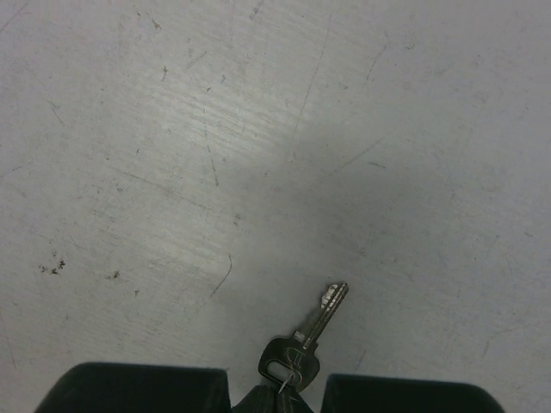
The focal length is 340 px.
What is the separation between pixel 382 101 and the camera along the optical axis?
0.115m

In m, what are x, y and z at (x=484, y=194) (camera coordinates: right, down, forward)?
(0.076, -0.004, 0.121)

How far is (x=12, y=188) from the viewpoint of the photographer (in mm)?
128

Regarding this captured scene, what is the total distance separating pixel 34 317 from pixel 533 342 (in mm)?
203

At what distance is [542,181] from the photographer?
0.391ft

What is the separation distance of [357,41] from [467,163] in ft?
0.187

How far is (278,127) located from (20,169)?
0.098 meters

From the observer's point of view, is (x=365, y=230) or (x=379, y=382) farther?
(x=365, y=230)

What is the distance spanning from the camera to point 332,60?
0.371ft

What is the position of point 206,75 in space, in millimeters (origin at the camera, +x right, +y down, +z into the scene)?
(-23, -45, 116)

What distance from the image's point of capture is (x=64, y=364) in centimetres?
14.4

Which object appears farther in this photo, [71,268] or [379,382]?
[71,268]

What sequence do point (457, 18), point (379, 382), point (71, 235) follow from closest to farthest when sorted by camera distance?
point (379, 382), point (457, 18), point (71, 235)

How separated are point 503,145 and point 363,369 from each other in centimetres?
10.1

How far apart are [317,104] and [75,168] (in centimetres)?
9.2

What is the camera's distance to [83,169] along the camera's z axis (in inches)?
4.92

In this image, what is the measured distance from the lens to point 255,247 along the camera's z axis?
129 millimetres

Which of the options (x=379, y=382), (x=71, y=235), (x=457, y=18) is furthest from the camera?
(x=71, y=235)

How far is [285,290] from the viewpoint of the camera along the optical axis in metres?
0.132

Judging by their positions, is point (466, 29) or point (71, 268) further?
point (71, 268)

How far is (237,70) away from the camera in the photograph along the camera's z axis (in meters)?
0.115

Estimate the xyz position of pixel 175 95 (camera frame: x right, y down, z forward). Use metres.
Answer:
(-0.034, -0.038, 0.118)

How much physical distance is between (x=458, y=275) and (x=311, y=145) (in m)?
0.075
